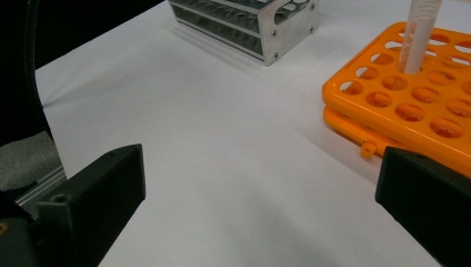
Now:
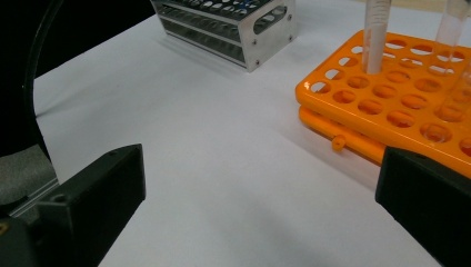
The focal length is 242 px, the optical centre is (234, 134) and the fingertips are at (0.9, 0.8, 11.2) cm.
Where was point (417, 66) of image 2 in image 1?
[463, 66]
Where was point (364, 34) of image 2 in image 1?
[404, 28]
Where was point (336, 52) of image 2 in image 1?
[367, 48]
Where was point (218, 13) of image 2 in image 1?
[236, 1]
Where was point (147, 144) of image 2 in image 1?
[154, 141]
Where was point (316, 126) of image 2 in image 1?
[342, 129]
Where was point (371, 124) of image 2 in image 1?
[410, 131]
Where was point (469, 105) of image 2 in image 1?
out of view
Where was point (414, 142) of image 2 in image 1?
[461, 155]
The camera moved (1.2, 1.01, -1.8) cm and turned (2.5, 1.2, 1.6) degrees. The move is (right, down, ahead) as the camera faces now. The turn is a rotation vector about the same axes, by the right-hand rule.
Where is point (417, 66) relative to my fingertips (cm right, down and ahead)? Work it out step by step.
Match in image 1: (463, 66)
Lens distortion: small
Corrected for the turn = (463, 66) rotated by (-2.5, -1.2, -1.6) degrees = (449, 72)
Parallax in x = 449 - 417 = 32 px
Pixels from centre = 449 - 234 = 215 px
Depth = (focal length * move right - pixels from centre * move ahead) / parallax = (242 * 1.2 - 215 * (-1.8)) / 32 = (290.4 - (-387)) / 32 = 677.4 / 32 = 21.2 cm
Right of the camera ≈ 16.2 cm
Down from the camera ≈ -6.0 cm
From the fingertips = (right, down, depth) - fingertips = (16.2, -6.0, 21.2) - (0.9, 0.8, 11.2) = (15.3, -6.8, 10.0) cm
Would the fingertips close on that exact spot? no
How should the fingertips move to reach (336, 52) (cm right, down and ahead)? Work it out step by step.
Match in image 1: (367, 48)
Lens distortion: small
Corrected for the turn = (367, 48) rotated by (-2.5, -1.2, -1.6) degrees = (356, 57)
Parallax in x = 356 - 336 = 20 px
Pixels from centre = 356 - 234 = 122 px
Depth = (focal length * move right - pixels from centre * move ahead) / parallax = (242 * 1.2 - 122 * (-1.8)) / 20 = (290.4 - (-219.6)) / 20 = 510 / 20 = 25.5 cm
Right of the camera = (x - centre x) * depth / focal length = (336 - 234) * 25.5 / 242 = 10.7 cm
Down from the camera = (y - centre y) * depth / focal length = (52 - 134) * 25.5 / 242 = -8.6 cm
From the fingertips = (right, down, depth) - fingertips = (10.7, -8.6, 25.5) - (0.9, 0.8, 11.2) = (9.8, -9.4, 14.3) cm
Would the fingertips close on that exact spot? no
